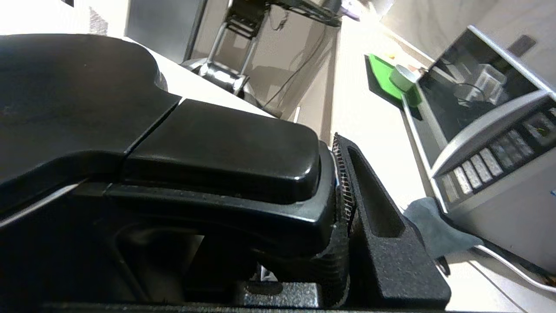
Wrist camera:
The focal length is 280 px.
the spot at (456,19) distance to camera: 125.5cm.
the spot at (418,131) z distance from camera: 74.2cm.
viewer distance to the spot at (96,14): 38.9cm.
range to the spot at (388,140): 71.5cm.
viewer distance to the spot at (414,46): 135.8cm.
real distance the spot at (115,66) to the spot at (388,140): 70.8cm.
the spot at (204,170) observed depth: 6.2cm.
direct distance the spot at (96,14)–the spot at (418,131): 72.7cm.
